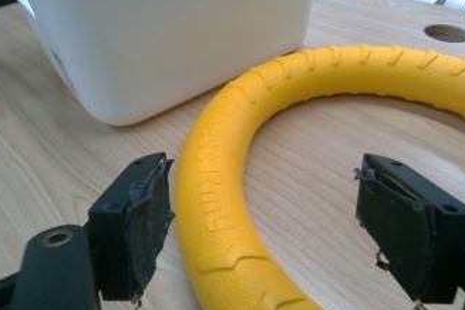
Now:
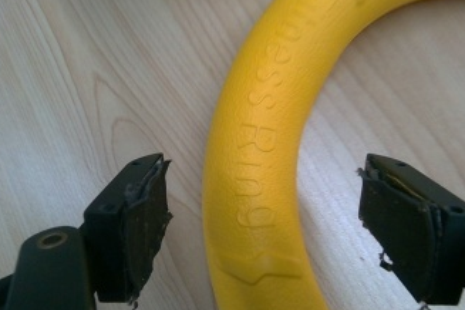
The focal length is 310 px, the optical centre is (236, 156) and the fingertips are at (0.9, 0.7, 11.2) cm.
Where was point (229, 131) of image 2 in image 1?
[188, 178]
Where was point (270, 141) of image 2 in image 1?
[219, 177]
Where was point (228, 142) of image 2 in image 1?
[188, 184]
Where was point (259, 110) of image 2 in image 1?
[206, 162]
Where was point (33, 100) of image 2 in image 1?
[17, 225]
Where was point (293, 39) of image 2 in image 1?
[218, 123]
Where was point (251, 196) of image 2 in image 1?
[214, 211]
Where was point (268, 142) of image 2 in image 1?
[217, 178]
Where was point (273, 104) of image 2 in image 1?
[214, 157]
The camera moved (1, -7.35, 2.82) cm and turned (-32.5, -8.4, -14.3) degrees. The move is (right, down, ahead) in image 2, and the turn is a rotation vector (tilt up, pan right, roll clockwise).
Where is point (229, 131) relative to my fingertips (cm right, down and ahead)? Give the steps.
Match in image 1: (188, 178)
Lens distortion: small
With the camera's turn undone = (188, 178) rotated by (32.5, 8.4, 14.3) degrees = (251, -18)
Parallax in y = -18 - 131 = -149 px
Pixels from centre = -18 - 156 = -174 px
Depth = (focal length * move down - pixels from centre * move ahead) / parallax = (310 * (-7.35) - (-174) * 2.82) / (-149) = (-2278.5 - (-490.68)) / (-149) = -1787.82 / (-149) = 12.0 cm
Right of the camera = (x - centre x) * depth / focal length = (229 - 236) * 12.0 / 310 = -0.3 cm
Down from the camera = (y - centre y) * depth / focal length = (131 - 156) * 12.0 / 310 = -1.0 cm
From the fingertips = (right, down, depth) - fingertips = (-0.3, -1.0, 12.0) - (0.9, 0.7, 11.2) = (-1.2, -1.7, 0.8) cm
Is that point where the fingertips would close? maybe
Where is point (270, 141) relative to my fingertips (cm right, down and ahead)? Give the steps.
Match in image 1: (219, 177)
Lens distortion: small
With the camera's turn undone = (219, 177) rotated by (32.5, 8.4, 14.3) degrees = (285, -11)
Parallax in y = -11 - 141 = -152 px
Pixels from centre = -11 - 156 = -167 px
Depth = (focal length * move down - pixels from centre * move ahead) / parallax = (310 * (-7.35) - (-167) * 2.82) / (-152) = (-2278.5 - (-470.94)) / (-152) = -1807.56 / (-152) = 11.9 cm
Right of the camera = (x - centre x) * depth / focal length = (270 - 236) * 11.9 / 310 = 1.3 cm
Down from the camera = (y - centre y) * depth / focal length = (141 - 156) * 11.9 / 310 = -0.6 cm
From the fingertips = (right, down, depth) - fingertips = (1.3, -0.6, 11.9) - (0.9, 0.7, 11.2) = (0.4, -1.3, 0.7) cm
Is that point where the fingertips would close? maybe
